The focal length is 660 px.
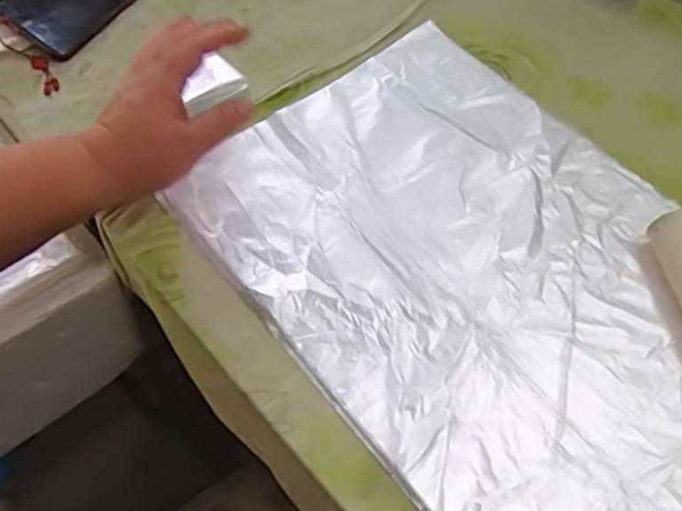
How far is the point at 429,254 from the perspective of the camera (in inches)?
18.80

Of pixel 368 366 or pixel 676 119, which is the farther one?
pixel 676 119

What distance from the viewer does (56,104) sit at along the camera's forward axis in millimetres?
577

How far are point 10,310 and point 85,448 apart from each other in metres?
0.618

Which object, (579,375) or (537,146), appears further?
(537,146)

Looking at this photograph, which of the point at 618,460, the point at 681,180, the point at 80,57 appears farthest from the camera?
the point at 80,57

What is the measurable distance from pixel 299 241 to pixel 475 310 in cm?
13.6

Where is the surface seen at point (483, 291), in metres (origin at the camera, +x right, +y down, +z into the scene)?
(0.099, 0.024, 0.458)

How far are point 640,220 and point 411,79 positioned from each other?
229 millimetres

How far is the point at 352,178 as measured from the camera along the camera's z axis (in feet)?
1.706

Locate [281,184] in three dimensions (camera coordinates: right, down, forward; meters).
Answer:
(-0.047, -0.057, 0.514)

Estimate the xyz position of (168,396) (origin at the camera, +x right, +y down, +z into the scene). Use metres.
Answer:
(-0.278, 0.224, 1.091)

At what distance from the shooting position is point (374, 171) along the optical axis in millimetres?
525

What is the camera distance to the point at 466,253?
0.476m

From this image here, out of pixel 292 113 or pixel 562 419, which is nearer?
pixel 562 419

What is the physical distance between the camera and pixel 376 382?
0.427m

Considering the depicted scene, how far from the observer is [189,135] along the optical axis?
444mm

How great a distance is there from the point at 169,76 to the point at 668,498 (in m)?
0.413

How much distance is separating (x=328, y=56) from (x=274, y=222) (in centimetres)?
19.9

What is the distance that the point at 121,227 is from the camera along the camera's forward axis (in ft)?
1.639

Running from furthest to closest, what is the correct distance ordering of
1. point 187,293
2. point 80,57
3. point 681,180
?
point 80,57 → point 681,180 → point 187,293

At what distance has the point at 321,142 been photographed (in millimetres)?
535

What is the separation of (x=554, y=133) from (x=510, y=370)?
22.0 centimetres
